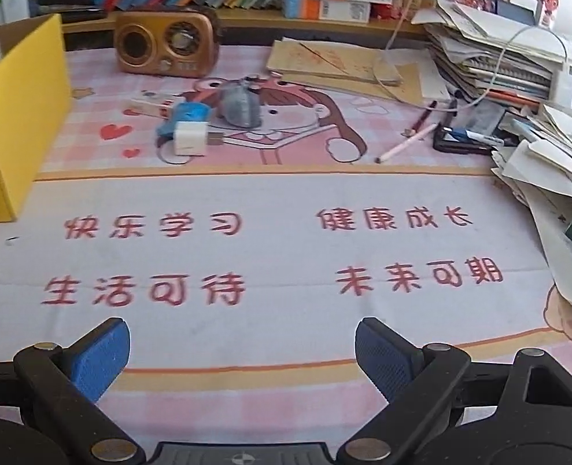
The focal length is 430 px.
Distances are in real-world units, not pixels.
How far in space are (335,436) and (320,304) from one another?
0.297 feet

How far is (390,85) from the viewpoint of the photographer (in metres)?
0.548

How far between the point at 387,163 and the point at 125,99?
310mm

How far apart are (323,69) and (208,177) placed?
0.281 m

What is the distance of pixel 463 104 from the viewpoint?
1.786 ft

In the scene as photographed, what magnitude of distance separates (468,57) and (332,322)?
0.453m

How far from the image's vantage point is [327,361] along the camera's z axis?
247 mm

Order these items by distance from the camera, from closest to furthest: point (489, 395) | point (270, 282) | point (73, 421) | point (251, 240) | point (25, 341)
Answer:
point (73, 421)
point (489, 395)
point (25, 341)
point (270, 282)
point (251, 240)

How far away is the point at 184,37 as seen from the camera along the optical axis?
485 mm

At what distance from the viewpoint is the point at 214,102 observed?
0.480 meters

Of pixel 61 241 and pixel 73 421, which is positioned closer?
pixel 73 421

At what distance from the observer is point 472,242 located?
33.7cm

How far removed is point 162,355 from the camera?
238 millimetres

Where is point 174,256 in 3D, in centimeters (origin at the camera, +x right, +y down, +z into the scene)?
(-7.8, 1.7, 29.6)

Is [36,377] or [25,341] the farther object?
[25,341]

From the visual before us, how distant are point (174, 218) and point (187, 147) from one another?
89 mm

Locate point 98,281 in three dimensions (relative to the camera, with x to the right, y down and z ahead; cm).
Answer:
(-12.5, 3.4, 27.1)

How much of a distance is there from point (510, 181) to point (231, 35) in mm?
509

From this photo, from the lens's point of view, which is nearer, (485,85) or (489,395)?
(489,395)

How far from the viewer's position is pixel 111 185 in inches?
13.76

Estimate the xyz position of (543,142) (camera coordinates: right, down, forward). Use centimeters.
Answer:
(26.9, -9.0, 38.2)

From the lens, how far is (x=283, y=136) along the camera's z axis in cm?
43.1

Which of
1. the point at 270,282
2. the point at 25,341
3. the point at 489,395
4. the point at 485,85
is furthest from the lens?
the point at 485,85
